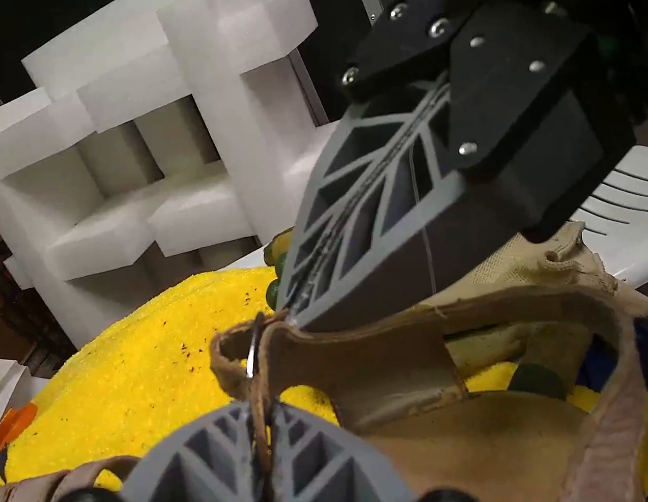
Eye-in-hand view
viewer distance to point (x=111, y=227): 100cm.
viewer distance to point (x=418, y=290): 11cm.
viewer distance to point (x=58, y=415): 26cm.
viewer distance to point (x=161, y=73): 78cm.
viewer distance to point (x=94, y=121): 82cm.
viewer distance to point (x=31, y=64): 108cm.
